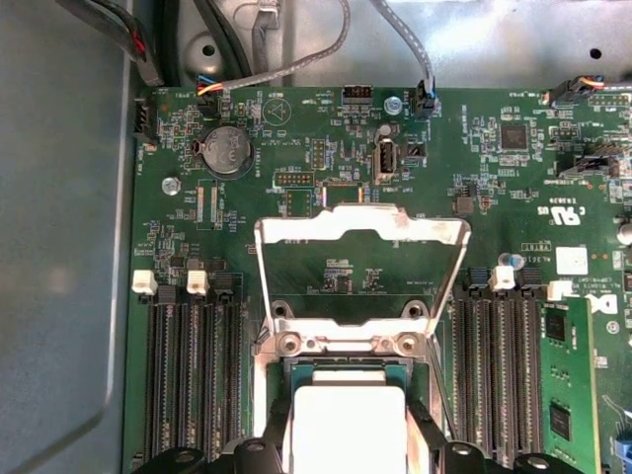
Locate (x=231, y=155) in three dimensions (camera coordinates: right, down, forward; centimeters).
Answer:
(-3.5, -3.6, 16.1)

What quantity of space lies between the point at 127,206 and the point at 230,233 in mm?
44

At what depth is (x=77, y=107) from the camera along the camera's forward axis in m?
0.130

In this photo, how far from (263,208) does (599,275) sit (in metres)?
0.144

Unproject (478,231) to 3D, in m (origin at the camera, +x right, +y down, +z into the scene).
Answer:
(0.068, -0.004, 0.164)

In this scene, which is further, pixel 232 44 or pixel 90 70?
pixel 232 44

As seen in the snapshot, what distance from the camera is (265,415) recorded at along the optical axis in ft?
0.511

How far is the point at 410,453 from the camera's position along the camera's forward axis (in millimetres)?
145

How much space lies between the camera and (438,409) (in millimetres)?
156

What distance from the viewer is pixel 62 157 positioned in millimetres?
123

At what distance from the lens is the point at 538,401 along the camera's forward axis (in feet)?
0.497

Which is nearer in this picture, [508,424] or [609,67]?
[508,424]

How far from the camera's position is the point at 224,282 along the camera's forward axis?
0.478ft

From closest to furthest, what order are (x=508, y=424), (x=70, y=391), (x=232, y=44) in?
(x=70, y=391), (x=508, y=424), (x=232, y=44)

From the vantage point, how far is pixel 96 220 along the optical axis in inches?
5.61

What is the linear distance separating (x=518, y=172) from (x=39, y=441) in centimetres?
19.7

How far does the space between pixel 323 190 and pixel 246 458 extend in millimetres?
105

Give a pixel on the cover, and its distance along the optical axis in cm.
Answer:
[415, 228], 10.9 cm
